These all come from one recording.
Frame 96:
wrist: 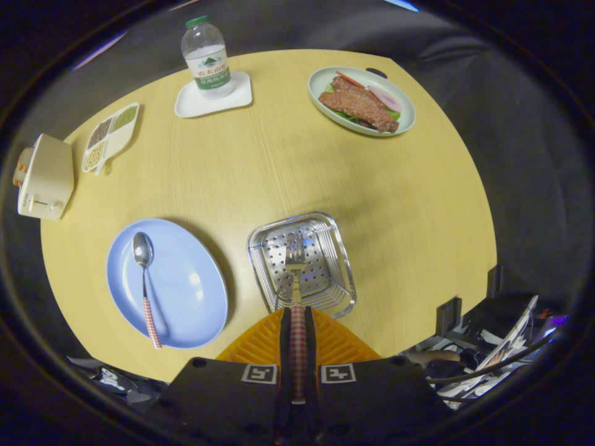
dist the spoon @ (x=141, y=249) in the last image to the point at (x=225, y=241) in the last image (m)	0.129
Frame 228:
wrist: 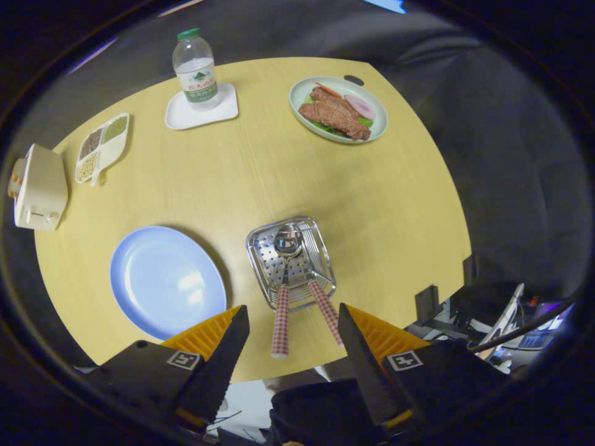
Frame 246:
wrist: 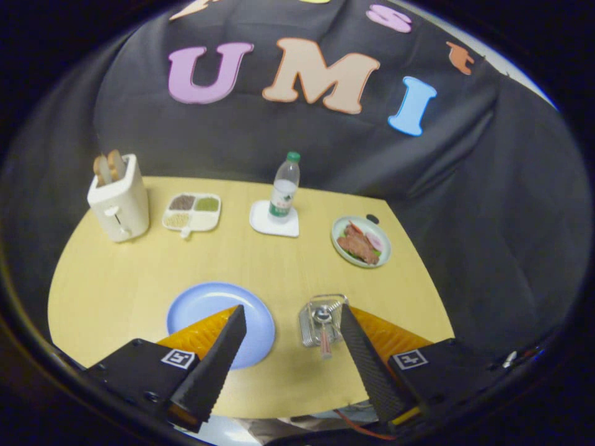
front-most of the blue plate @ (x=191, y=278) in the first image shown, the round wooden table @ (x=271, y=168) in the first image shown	blue plate
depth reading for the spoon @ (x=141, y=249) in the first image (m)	0.219
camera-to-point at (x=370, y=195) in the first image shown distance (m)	0.282
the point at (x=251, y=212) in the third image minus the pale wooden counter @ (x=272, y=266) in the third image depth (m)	0.112
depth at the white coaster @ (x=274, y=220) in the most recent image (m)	0.562
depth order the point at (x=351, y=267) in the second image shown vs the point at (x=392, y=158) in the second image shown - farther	point at (x=392, y=158) in the second image shown
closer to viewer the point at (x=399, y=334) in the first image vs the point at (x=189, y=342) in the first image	point at (x=189, y=342) in the first image
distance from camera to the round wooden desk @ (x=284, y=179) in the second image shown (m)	0.316
